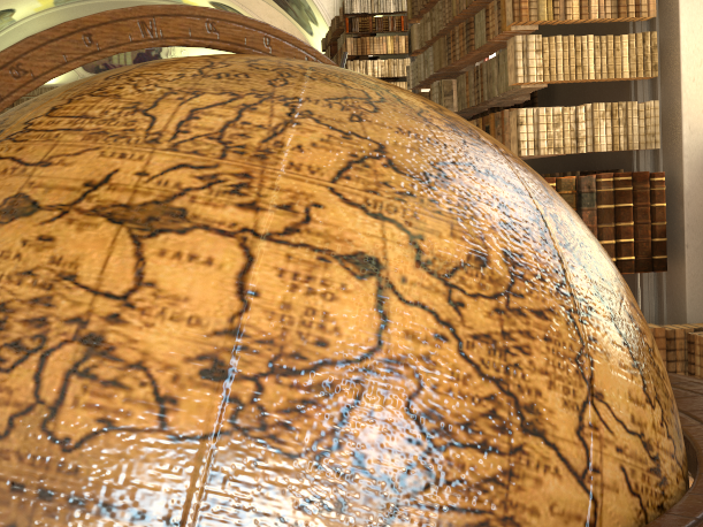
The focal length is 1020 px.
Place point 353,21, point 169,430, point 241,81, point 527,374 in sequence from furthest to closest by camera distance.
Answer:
point 353,21, point 241,81, point 527,374, point 169,430

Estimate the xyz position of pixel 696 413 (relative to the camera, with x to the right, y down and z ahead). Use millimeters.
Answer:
(377, 164, 1126)

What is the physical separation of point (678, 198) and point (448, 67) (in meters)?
2.42

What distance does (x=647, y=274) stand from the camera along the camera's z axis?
648cm

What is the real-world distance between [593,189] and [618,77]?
67 cm

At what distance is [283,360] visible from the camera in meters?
0.67

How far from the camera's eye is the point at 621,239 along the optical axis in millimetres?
5942

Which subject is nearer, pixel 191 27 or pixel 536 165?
pixel 191 27

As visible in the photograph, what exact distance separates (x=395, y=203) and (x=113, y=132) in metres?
0.23

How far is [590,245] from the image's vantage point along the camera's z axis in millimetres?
914

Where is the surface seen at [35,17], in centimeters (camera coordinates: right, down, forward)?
(-942, -731, 3017)

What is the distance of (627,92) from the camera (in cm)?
656

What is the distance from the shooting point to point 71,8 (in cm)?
3030

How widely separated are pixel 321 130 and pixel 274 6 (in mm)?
25286

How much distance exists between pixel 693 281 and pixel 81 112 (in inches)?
225

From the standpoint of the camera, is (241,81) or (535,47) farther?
(535,47)

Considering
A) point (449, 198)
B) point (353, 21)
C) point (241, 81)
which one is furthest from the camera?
point (353, 21)

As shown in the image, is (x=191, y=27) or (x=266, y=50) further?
(x=266, y=50)

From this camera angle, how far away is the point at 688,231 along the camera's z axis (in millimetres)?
6064

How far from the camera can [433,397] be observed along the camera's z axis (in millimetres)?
695

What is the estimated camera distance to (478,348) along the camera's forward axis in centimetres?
73

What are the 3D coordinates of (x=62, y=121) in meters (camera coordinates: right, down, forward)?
(-0.24, -0.12, 0.83)

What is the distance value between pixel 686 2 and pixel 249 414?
19.4 feet
